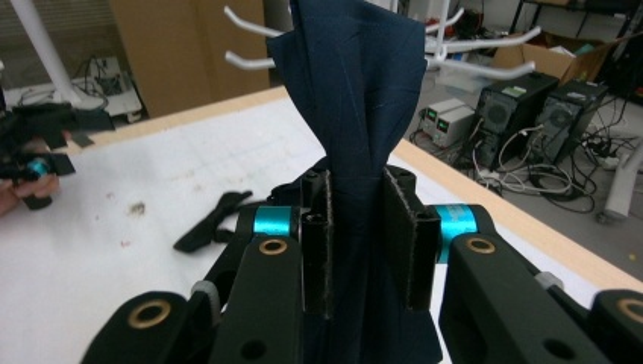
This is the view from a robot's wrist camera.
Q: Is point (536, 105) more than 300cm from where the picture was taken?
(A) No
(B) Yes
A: A
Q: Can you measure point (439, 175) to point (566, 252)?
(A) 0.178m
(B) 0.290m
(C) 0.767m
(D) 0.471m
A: A
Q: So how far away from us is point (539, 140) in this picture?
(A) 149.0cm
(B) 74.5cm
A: A
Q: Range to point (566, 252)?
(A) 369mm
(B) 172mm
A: A
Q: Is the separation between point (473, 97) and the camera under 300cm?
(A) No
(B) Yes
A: B
